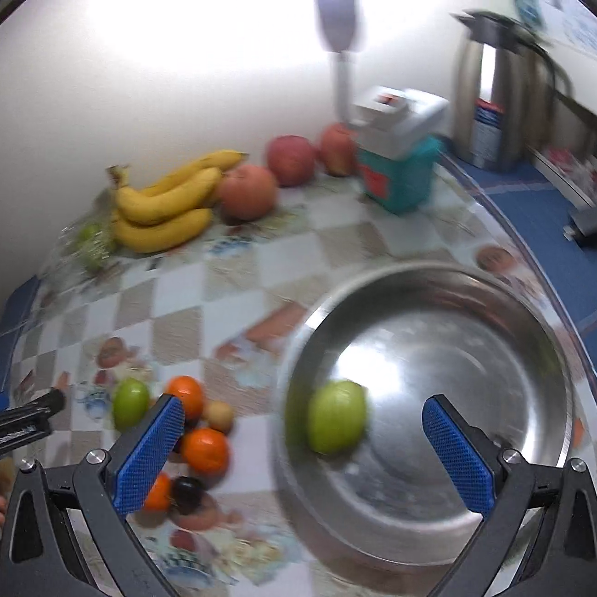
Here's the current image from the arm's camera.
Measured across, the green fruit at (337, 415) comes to 4.0 cm.
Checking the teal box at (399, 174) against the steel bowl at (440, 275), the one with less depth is the steel bowl.
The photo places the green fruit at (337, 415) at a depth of 17.1 cm.
